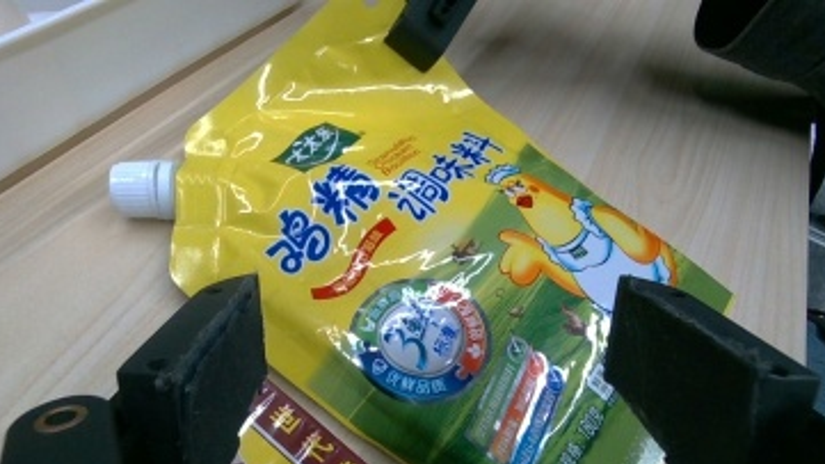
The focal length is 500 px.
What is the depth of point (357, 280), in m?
0.164
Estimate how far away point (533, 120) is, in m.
0.251
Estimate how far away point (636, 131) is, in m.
0.258
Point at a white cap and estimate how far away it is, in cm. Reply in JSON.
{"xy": [142, 179], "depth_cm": 16.9}
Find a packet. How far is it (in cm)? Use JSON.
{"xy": [437, 254], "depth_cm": 16.9}
